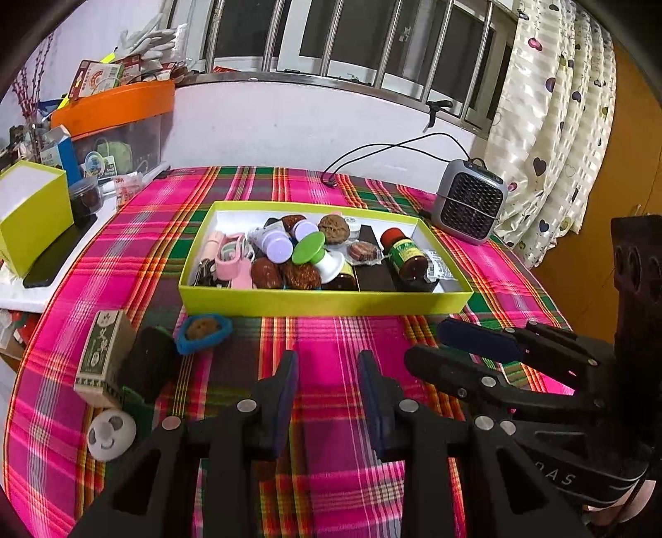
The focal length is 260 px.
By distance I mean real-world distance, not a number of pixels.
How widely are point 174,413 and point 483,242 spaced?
1.607ft

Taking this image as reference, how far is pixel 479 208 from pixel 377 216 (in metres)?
0.192

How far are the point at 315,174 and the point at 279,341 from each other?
41.1cm

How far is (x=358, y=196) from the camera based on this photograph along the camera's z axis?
0.443 meters

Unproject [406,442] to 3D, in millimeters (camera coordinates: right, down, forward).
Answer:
(24, 47, 66)

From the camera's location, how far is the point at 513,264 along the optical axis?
1.287 feet

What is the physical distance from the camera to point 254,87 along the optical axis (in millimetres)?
436

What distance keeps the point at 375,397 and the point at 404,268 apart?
6.58 inches

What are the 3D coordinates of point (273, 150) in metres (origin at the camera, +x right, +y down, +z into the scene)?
(-0.138, -0.352, 0.557)

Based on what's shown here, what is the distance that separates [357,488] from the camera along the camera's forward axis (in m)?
0.125

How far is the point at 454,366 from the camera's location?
10.5cm

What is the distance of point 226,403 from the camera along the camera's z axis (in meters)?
0.152

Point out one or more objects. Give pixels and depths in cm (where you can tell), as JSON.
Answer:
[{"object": "yellow-green tray", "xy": [323, 304], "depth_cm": 20.9}, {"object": "orange-lidded bin", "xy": [116, 120]}, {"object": "red-capped brown jar", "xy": [404, 255], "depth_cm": 23.3}, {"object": "yellow-green box", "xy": [31, 215]}, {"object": "walnut", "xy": [203, 329], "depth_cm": 16.4}, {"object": "grey heater", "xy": [470, 207], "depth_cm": 35.5}]

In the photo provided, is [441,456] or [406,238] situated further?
[406,238]

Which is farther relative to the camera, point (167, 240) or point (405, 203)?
point (405, 203)

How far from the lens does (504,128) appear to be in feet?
1.535

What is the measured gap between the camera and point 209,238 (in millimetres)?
245

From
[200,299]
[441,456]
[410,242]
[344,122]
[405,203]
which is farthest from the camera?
[344,122]
